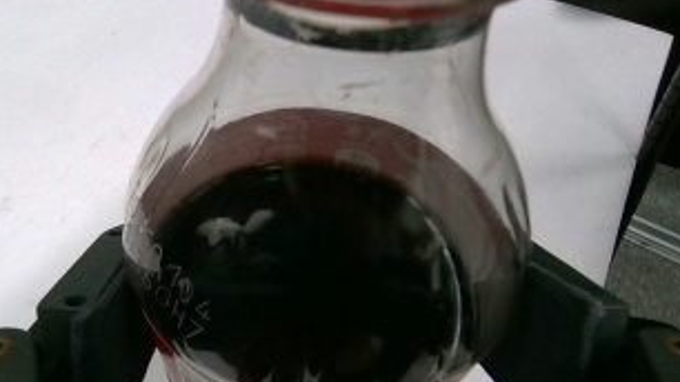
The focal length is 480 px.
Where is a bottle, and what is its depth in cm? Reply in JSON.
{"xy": [327, 229], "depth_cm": 6.7}
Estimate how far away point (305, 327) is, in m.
0.070
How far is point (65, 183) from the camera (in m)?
0.261
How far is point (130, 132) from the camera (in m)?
0.286
